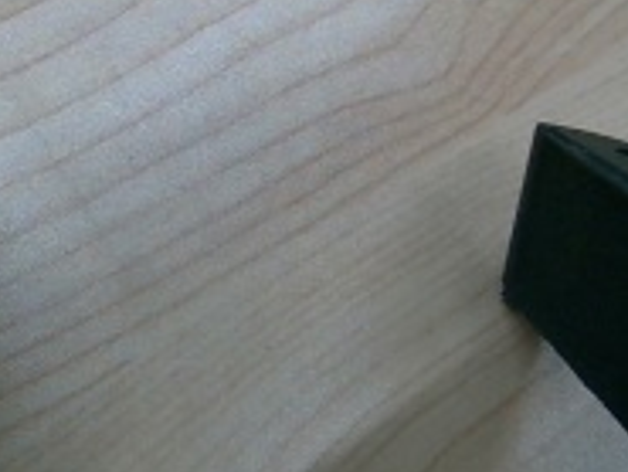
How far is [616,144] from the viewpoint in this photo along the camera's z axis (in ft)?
0.306

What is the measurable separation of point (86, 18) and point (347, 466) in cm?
7.9

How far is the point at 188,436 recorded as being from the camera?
0.321 ft

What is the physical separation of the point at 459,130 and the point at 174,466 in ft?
0.222

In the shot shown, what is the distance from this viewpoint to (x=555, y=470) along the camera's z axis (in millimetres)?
107

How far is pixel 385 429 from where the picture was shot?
4.09 inches

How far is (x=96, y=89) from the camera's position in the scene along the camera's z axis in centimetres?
11.2

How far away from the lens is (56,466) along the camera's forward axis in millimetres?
93

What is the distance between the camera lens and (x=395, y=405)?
0.105 m

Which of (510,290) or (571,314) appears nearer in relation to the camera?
(571,314)

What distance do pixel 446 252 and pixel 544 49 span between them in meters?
0.042

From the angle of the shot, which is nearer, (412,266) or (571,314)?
(571,314)

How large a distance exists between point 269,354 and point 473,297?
0.102 feet

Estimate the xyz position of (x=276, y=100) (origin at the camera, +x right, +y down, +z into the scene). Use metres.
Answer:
(-0.006, -0.022, 0.118)

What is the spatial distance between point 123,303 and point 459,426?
0.048 metres

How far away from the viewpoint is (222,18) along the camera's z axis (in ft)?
0.397

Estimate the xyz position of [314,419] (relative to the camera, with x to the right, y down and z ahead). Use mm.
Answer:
(0, 24, 102)

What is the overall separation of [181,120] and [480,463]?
0.211 ft

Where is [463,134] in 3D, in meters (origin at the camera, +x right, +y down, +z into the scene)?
(0.023, -0.016, 0.123)

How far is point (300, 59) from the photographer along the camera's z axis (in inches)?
4.78

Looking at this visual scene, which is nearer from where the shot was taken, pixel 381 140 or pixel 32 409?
pixel 32 409
